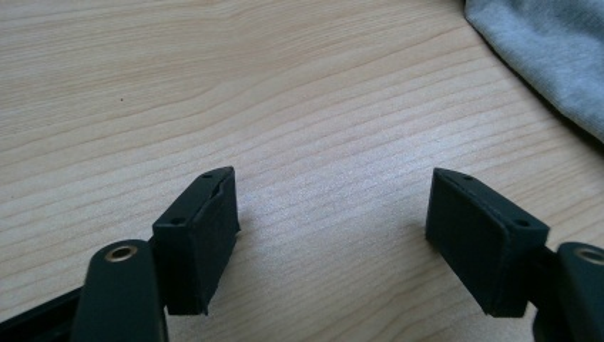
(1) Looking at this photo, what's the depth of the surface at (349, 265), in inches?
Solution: 3.9 in
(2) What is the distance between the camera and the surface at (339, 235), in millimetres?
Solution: 105 mm
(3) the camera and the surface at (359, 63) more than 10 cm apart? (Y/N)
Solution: Y
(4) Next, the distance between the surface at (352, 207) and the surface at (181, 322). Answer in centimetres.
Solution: 6.6 cm
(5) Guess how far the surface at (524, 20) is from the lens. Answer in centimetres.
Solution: 15.0 cm
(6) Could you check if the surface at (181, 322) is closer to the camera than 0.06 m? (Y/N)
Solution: N
